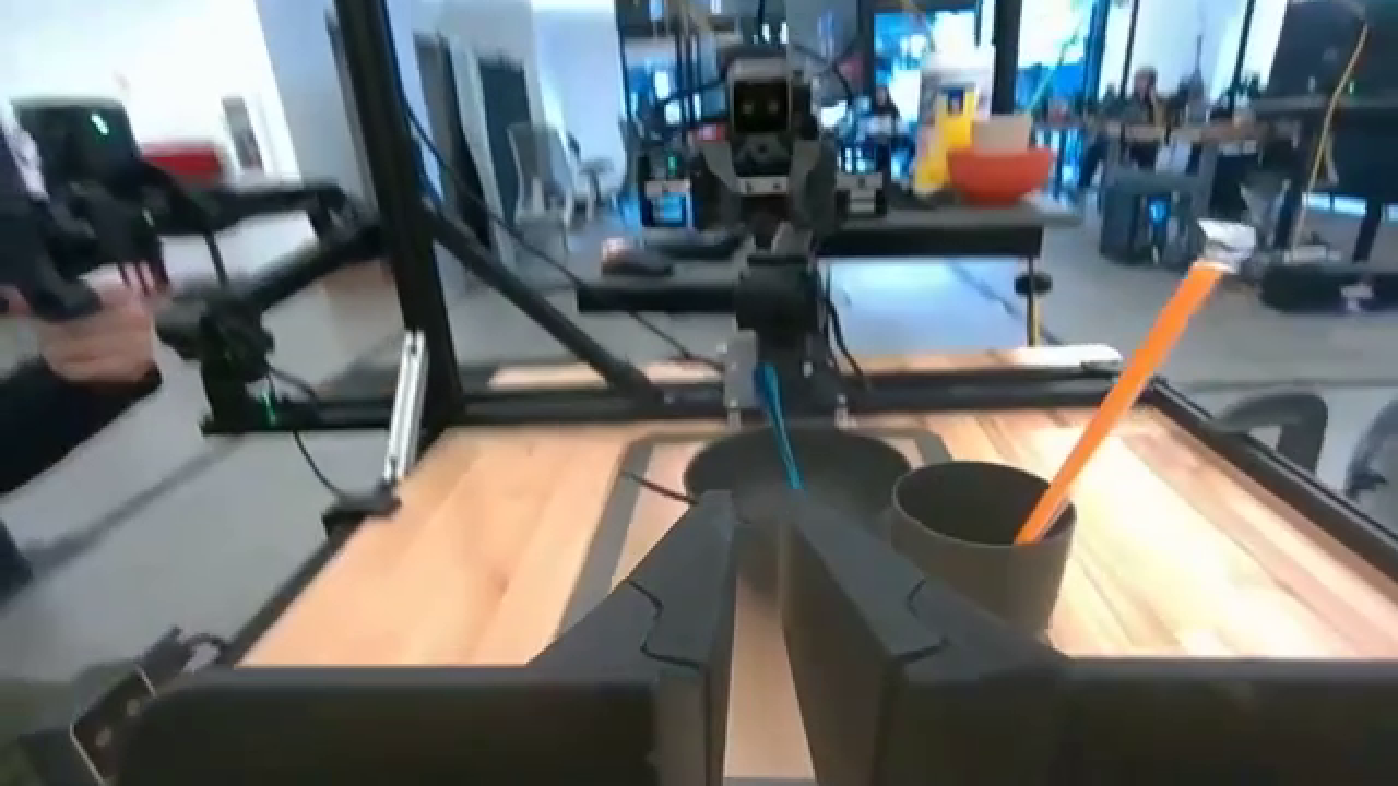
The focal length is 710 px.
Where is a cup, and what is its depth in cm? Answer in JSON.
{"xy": [964, 501], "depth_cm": 35.6}
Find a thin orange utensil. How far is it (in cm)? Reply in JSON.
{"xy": [1187, 302], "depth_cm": 20.0}
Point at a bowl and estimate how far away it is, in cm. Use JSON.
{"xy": [997, 177], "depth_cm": 99.4}
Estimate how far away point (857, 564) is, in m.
0.080
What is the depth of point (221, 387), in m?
0.750
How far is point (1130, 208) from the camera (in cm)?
433.3
